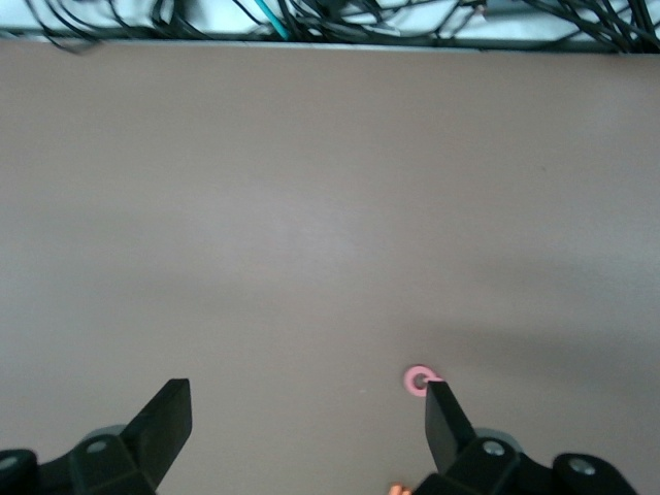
lateral correction for the pink letter at column 418, row 381: right: 10.3 centimeters
distance camera to the pink letter at column 418, row 381: 43.6 centimeters
